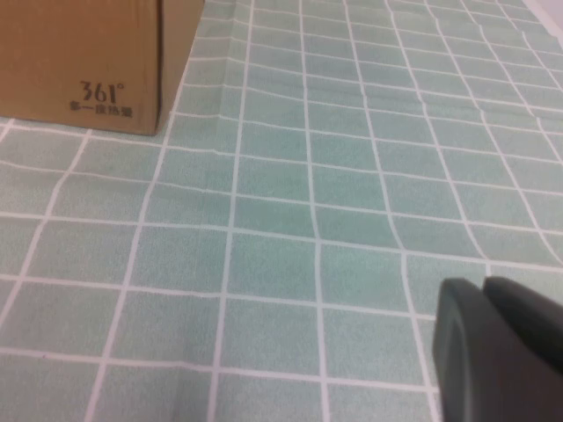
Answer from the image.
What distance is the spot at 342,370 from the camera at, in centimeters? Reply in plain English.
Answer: The spot at 342,370 sits 24.8cm from the camera.
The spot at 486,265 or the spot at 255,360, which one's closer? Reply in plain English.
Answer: The nearer to the camera, of the spot at 255,360 and the spot at 486,265, is the spot at 255,360.
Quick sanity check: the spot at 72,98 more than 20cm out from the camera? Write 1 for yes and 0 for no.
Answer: 1
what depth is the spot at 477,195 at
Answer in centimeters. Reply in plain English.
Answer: The depth of the spot at 477,195 is 35.8cm.
